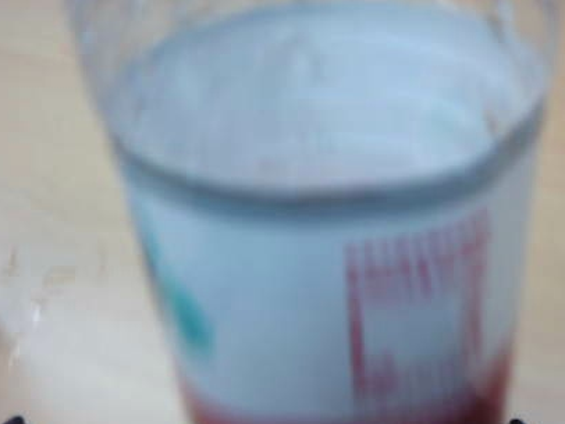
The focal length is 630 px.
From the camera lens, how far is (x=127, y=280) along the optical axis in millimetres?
260

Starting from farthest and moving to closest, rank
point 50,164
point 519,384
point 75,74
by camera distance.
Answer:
point 75,74 → point 50,164 → point 519,384

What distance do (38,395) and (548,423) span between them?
16.2 centimetres

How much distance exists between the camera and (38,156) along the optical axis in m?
0.36

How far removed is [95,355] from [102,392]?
1.8 cm

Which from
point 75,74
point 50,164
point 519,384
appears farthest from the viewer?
point 75,74

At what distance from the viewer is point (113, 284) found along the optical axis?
259 mm

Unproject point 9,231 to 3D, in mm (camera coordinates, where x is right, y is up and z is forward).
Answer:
(-123, -9, 297)

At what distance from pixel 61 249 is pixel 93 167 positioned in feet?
0.23

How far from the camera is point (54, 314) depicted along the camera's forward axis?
24.7 cm

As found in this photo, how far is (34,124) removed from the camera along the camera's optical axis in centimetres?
38.9

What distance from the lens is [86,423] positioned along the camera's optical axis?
20.5cm

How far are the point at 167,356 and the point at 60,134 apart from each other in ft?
0.66

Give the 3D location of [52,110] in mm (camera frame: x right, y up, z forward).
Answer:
(-142, 63, 404)

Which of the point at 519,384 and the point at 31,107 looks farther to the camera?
the point at 31,107

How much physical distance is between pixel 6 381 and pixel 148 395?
0.166ft

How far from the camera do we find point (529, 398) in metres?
0.19

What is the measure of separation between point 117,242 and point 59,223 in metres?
0.04

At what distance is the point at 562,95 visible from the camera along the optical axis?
1.178 ft

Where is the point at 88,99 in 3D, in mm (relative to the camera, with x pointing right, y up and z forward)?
(-123, 72, 413)

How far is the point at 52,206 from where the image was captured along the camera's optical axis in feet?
1.02

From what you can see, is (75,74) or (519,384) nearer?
(519,384)
